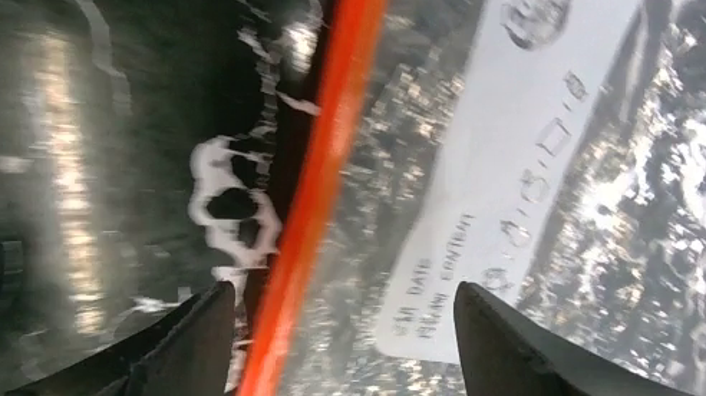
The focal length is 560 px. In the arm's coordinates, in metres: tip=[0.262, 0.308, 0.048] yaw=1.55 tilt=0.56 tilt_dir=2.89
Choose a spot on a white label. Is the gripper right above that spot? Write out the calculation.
White label: pixel (563, 2)
Where the gripper would land: (328, 246)
Offset right in the picture ≈ 0.073 m
Offset up in the picture ≈ 0.075 m
Picture right, in the arm's axes = (cos(yaw), sin(yaw)) = (cos(1.55), sin(1.55)) = (0.021, 1.000)
Picture up, in the arm's axes = (-sin(yaw), cos(yaw)) = (-1.000, 0.021)
Move = offset right * picture right + offset up * picture up = 0.073 * (0.021, 1.000) + 0.075 * (-1.000, 0.021) = (-0.073, 0.075) m
New position = tip + move = (0.262, 0.308) + (-0.073, 0.075) = (0.189, 0.383) m
Length of the move = sqrt((-0.073)^2 + 0.075^2) = 0.105 m
Lined up (within 0.02 m)? 0.105 >= 0.02, so no
